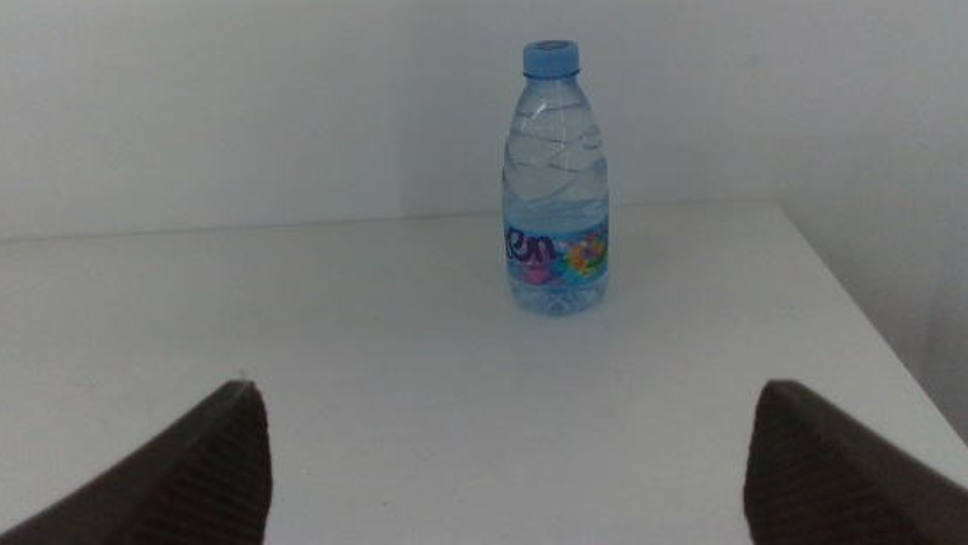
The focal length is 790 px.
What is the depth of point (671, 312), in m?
0.51
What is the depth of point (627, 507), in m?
0.36
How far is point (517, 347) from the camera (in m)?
0.48
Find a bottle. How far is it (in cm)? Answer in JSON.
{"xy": [555, 169], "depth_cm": 46.1}
